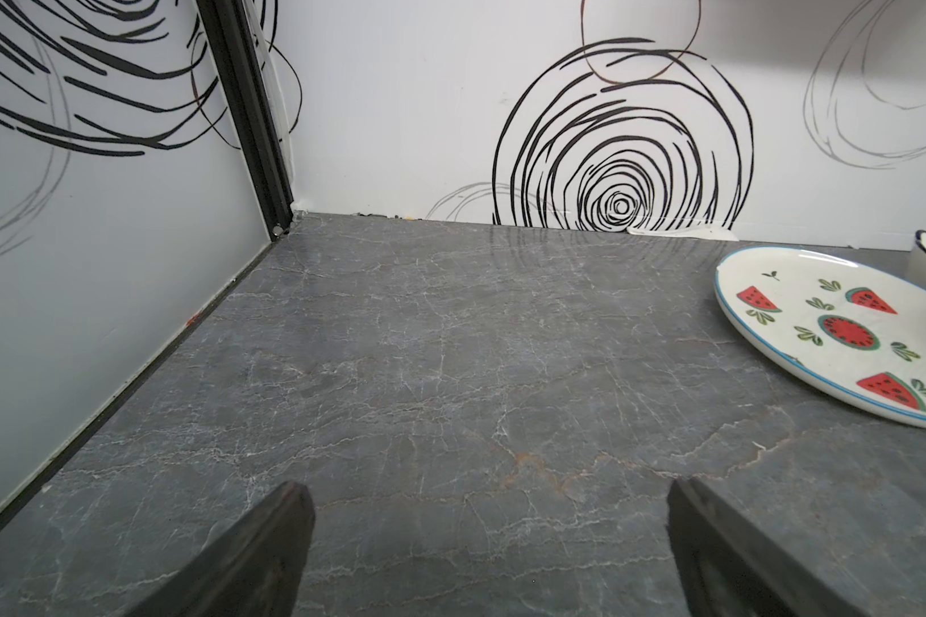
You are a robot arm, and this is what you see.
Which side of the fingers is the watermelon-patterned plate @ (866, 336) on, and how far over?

Best guess: 31.3 centimeters right.

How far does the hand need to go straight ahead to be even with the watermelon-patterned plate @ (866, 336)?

Roughly 19.8 centimeters.

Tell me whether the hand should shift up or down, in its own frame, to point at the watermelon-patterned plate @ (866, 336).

Shift down.

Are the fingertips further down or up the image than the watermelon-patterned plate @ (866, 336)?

In the image, the fingertips appear further down.

